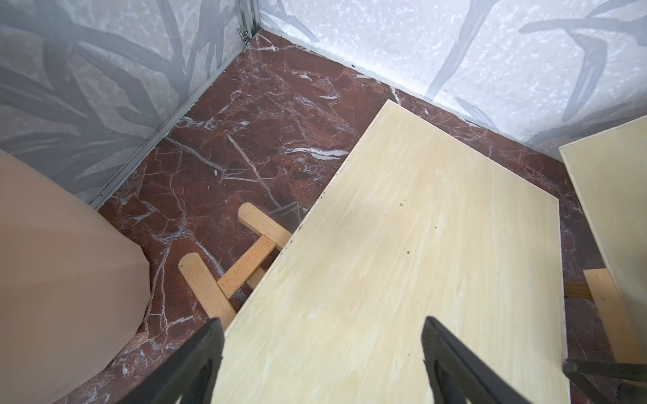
> what depth is the point at x=179, y=51 at
Measure in centimeters. Tell me briefly.
37 centimetres, roughly.
> what depth is the point at x=269, y=389 at
Measure in centimeters. Tell me briefly.
17 centimetres, roughly.
> what depth is the point at x=242, y=336 at
Measure in centimeters. Tell me briefly.
18 centimetres, roughly.
> what depth is the point at x=578, y=181 at
Measure in centimeters. Tell me briefly.
31 centimetres, roughly.
> what depth is the point at x=77, y=194 at
Measure in centimeters. Tell me briefly.
32 centimetres, roughly.
> what depth is the point at x=280, y=218 at
Measure in centimeters. Tell me briefly.
31 centimetres, roughly.
> Now find how far the point at x=346, y=312 is from the point at x=242, y=336. Measure in centimeters. Tell me briefly.
Looks like 9 centimetres.
> Roughly how far is the point at x=280, y=218 from the point at x=269, y=389 in the actual scene? Measure in centimeters. Tell me briefly.
Roughly 18 centimetres in a straight line.
